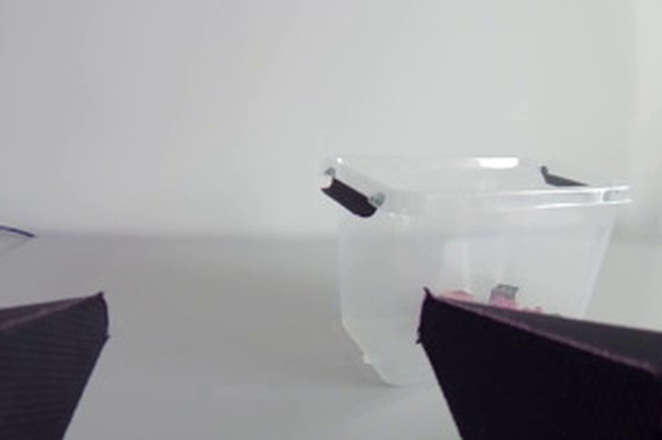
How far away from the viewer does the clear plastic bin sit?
Roughly 0.359 metres
